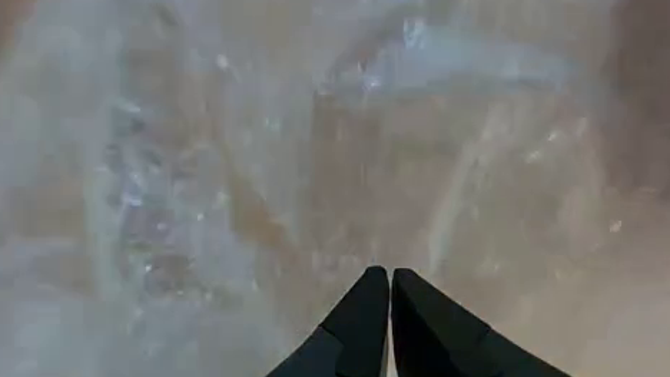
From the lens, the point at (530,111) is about 0.150 meters away.
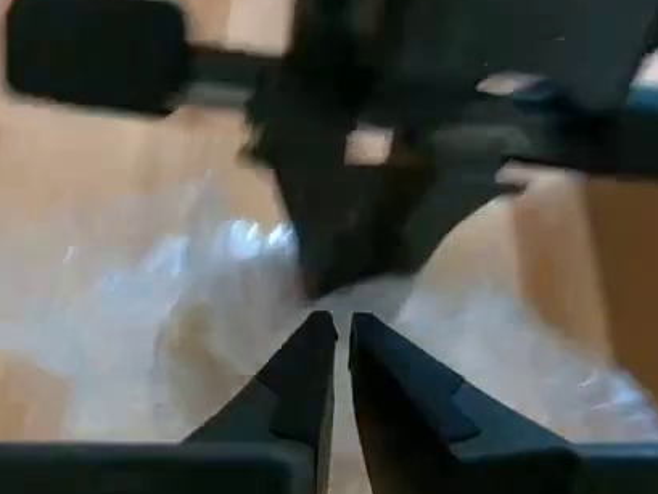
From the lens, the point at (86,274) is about 0.247 meters away.
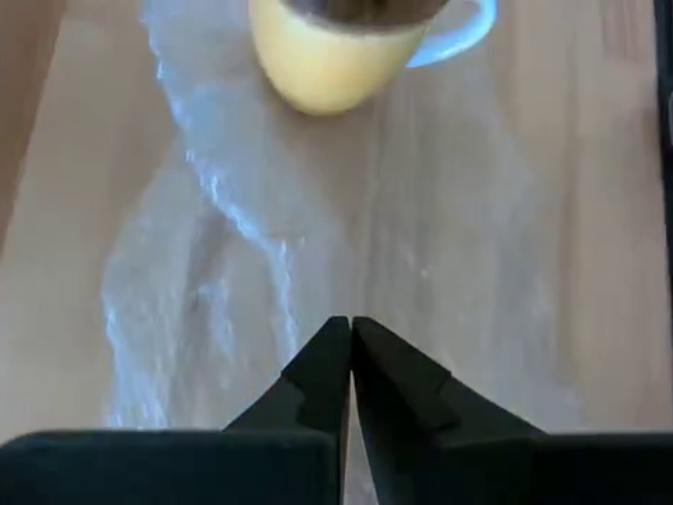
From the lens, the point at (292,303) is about 0.245 meters away.
